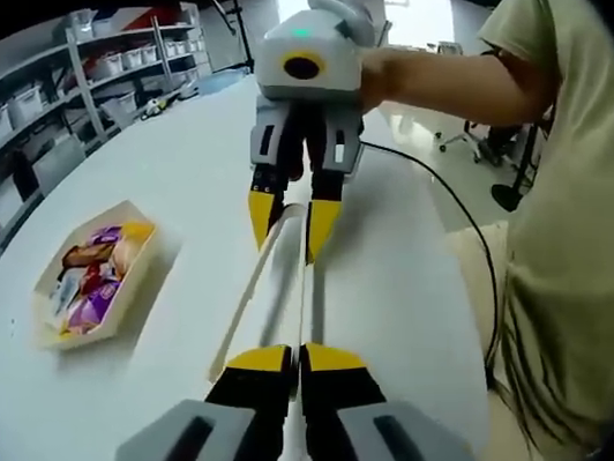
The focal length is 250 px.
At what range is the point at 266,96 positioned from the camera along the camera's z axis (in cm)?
17.5

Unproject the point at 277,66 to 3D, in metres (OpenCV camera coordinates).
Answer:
(-0.018, -0.108, 0.133)

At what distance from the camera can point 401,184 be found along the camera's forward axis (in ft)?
0.87

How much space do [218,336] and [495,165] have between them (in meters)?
2.60

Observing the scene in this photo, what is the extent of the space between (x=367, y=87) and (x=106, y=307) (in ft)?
1.03

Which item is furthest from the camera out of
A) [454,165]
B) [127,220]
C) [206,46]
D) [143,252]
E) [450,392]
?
[206,46]

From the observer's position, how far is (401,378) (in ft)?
0.40

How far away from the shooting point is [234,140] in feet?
1.39

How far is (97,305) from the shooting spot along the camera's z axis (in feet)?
0.46

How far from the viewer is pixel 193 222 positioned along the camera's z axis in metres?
0.25

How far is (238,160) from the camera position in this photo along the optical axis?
0.35 metres

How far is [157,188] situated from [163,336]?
0.27 m

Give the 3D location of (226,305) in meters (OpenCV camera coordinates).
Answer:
(-0.061, 0.057, 0.173)

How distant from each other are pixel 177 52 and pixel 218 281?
4.18m

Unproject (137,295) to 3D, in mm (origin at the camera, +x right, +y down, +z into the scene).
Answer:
(-159, 61, 184)

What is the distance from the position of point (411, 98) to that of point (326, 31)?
16.2cm

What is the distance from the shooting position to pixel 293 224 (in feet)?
0.76

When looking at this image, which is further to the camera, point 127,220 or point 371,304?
point 127,220

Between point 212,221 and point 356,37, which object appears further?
point 212,221

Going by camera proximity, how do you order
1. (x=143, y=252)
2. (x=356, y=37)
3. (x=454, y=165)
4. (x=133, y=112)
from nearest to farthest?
(x=356, y=37) < (x=143, y=252) < (x=454, y=165) < (x=133, y=112)

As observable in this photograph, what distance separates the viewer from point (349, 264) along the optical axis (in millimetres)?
192

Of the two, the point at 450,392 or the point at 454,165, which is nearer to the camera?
the point at 450,392

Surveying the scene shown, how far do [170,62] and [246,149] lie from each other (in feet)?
12.49
